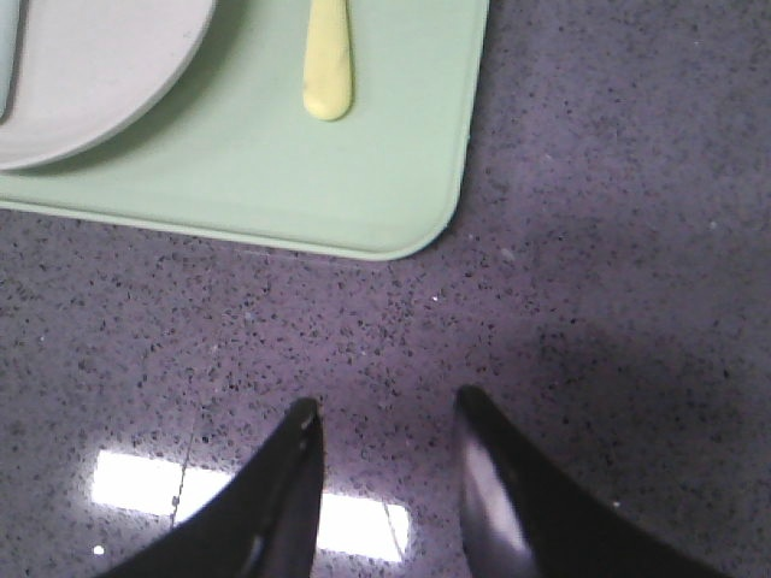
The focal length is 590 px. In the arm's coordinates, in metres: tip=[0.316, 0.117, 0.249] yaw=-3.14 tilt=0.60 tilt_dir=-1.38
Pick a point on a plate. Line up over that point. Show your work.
Plate: pixel (98, 60)
Spot straight below the gripper: (437, 425)
Error right in the image ≈ -0.153 m
Error up in the image ≈ 0.173 m
Image right, in the arm's axes = (cos(yaw), sin(yaw)) = (cos(-3.14), sin(-3.14)) = (-1.000, -0.002)
Image up, in the arm's axes = (-sin(yaw), cos(yaw)) = (0.002, -1.000)
Move = error right * image right + error up * image up = -0.153 * (-1.000, -0.002) + 0.173 * (0.002, -1.000) = (0.153, -0.173) m
Goal = tip + move = (0.316, 0.117) + (0.153, -0.173) = (0.469, -0.056) m
Length of the move = sqrt(0.153^2 + (-0.173)^2) = 0.231 m
Lined up before moving (within 0.02 m)? 0.231 >= 0.02, so no
